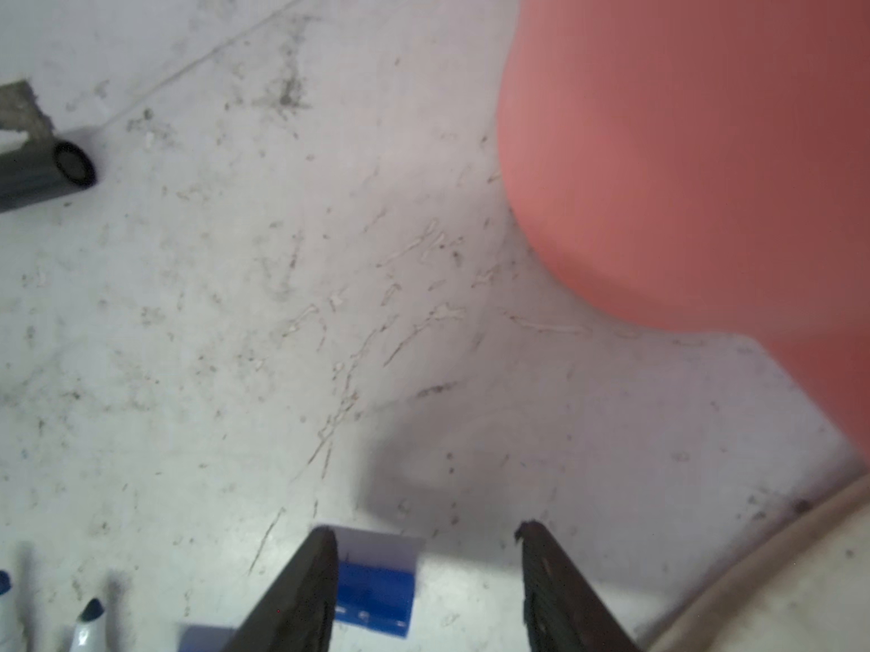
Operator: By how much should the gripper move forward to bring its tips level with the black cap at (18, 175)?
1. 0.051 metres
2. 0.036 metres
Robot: 1. 0.051 metres
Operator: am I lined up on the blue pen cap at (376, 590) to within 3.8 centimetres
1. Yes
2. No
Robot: 1. Yes
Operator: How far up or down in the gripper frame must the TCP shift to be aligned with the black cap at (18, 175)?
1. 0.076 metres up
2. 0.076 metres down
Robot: 1. 0.076 metres up
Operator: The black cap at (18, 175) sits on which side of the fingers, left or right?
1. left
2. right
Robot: 1. left
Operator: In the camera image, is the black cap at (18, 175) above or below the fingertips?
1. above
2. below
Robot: 1. above
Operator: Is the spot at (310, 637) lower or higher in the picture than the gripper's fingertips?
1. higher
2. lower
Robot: 2. lower
